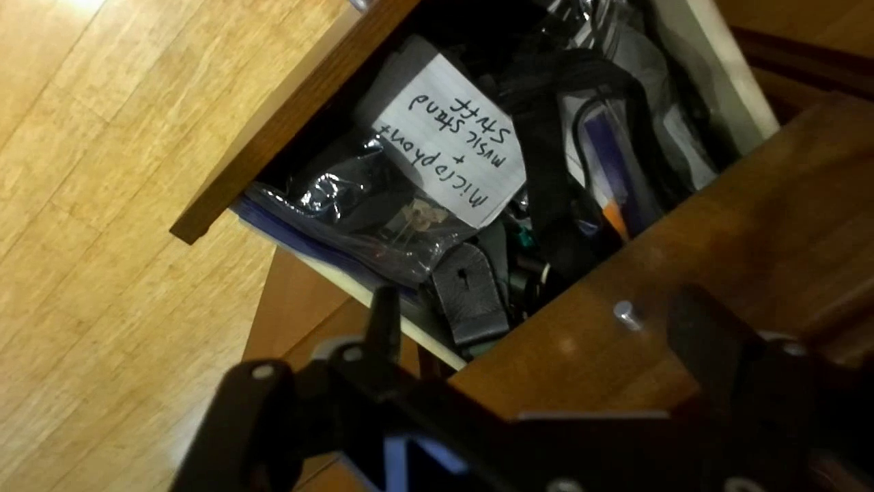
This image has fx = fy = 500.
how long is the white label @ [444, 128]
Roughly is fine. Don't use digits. thirteen centimetres
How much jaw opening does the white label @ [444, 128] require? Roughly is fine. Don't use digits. seven centimetres
